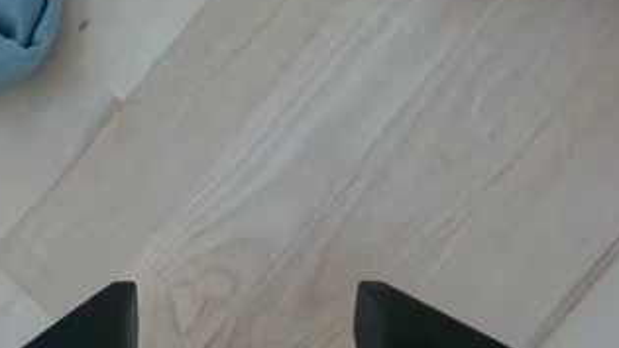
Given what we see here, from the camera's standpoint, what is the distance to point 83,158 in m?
0.266

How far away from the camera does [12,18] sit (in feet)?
0.797

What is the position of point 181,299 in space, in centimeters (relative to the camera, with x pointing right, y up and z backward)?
(-5.3, -5.2, -25.9)

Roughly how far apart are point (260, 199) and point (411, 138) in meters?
0.065

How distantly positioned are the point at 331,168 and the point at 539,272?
0.089 metres

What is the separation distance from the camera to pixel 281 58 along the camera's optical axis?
272 millimetres

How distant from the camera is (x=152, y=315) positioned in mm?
258

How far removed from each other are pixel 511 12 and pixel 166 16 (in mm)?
141

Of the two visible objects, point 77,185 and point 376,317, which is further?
point 77,185

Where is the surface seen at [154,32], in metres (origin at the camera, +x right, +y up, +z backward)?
(-0.068, 0.062, -0.272)

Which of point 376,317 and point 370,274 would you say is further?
point 370,274

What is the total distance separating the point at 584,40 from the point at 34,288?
0.808 ft

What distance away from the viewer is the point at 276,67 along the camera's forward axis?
271 mm

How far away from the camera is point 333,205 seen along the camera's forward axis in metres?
0.265

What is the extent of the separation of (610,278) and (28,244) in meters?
0.234

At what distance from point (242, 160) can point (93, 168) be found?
65 mm

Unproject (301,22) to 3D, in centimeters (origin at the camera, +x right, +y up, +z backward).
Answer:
(-0.4, 6.3, -27.3)

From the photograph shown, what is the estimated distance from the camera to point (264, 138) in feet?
0.878

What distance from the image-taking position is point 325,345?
0.258 m

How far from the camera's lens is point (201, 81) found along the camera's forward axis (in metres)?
0.270
